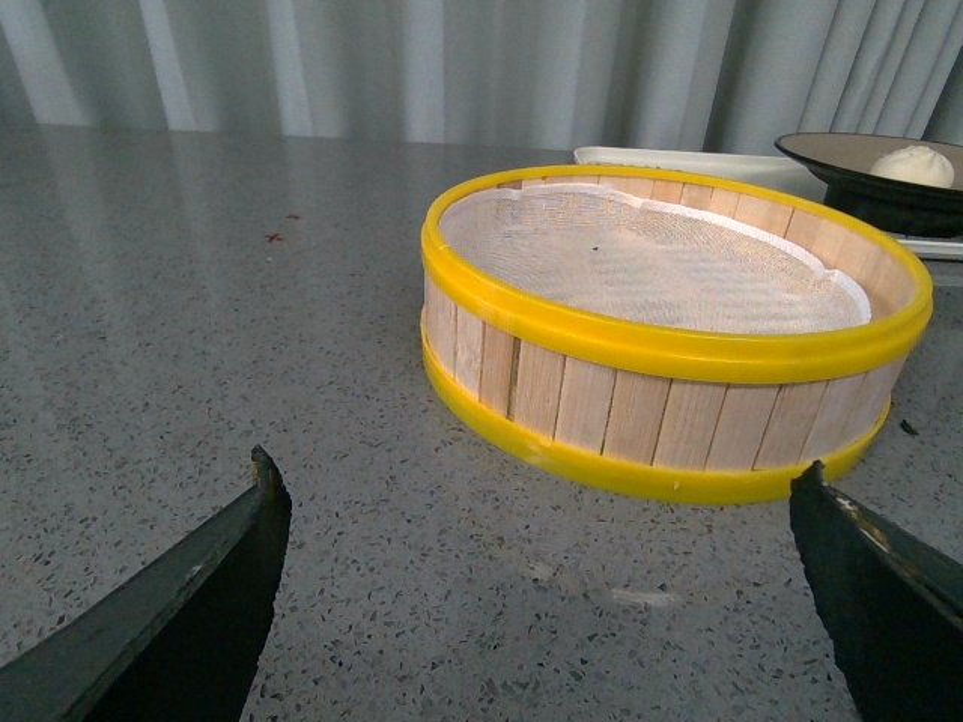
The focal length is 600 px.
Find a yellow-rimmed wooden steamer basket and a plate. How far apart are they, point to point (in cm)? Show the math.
Yellow-rimmed wooden steamer basket: at (629, 406), depth ≈ 19.4 cm
Plate: at (897, 206), depth ≈ 40.3 cm
Offset in the image plane ≈ 26.4 cm
Depth offset = 40.3 − 19.4 = 20.9 cm
Straight-line distance = √(offset in the image plane² + depth offset²) = √(26.4² + 20.9²) = 33.7 cm
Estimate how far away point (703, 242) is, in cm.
34.7
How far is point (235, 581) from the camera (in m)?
0.080
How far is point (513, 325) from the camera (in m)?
0.200
